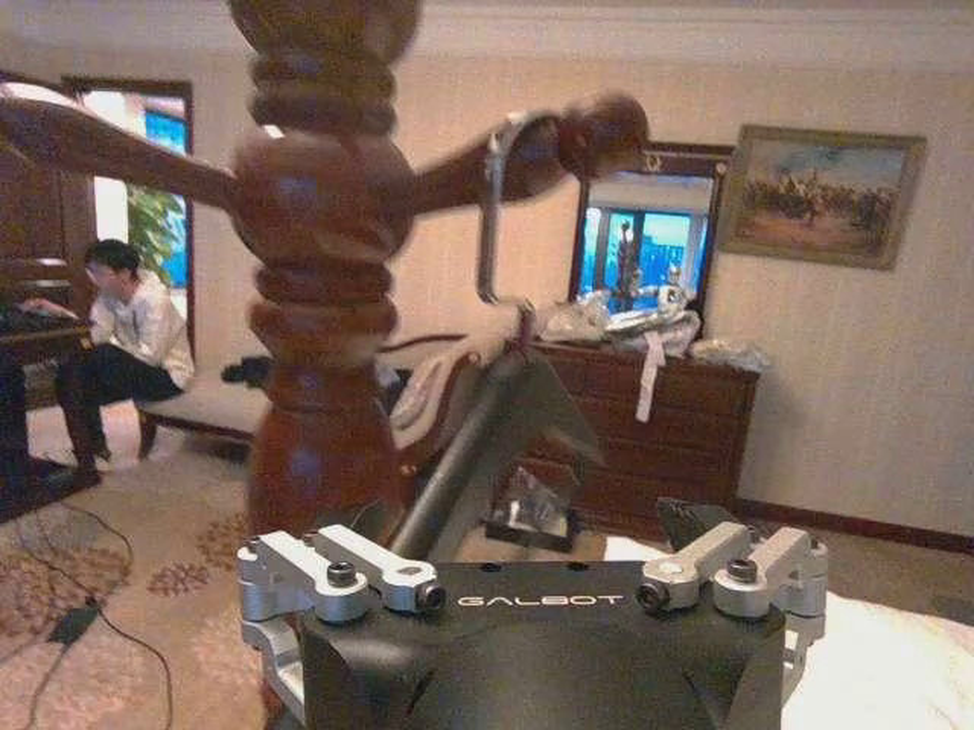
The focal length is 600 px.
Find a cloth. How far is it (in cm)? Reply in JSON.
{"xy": [146, 326], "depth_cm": 292.8}
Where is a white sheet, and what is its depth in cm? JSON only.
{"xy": [888, 668], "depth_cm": 113.9}
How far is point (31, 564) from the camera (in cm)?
224.3
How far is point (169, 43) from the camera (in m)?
3.62
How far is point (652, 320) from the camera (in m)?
2.87
